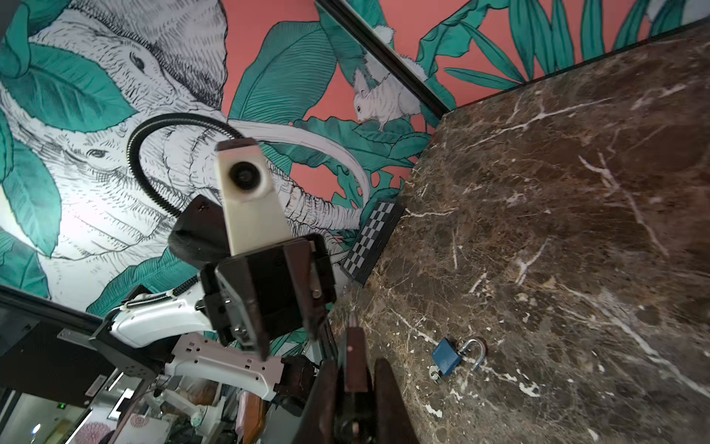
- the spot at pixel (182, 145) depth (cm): 64
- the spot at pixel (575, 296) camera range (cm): 28
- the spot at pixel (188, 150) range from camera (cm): 65
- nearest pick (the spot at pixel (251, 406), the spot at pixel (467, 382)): spot at pixel (467, 382)
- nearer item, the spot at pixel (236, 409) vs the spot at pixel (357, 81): spot at pixel (357, 81)
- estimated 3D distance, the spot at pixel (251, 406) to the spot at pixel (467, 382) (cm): 84
